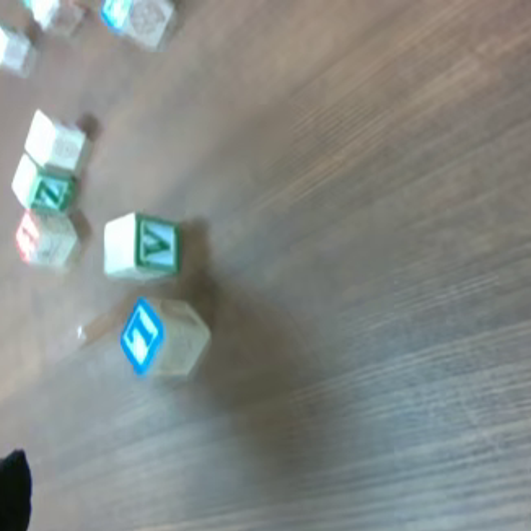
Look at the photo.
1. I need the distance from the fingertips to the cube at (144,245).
21.3 centimeters
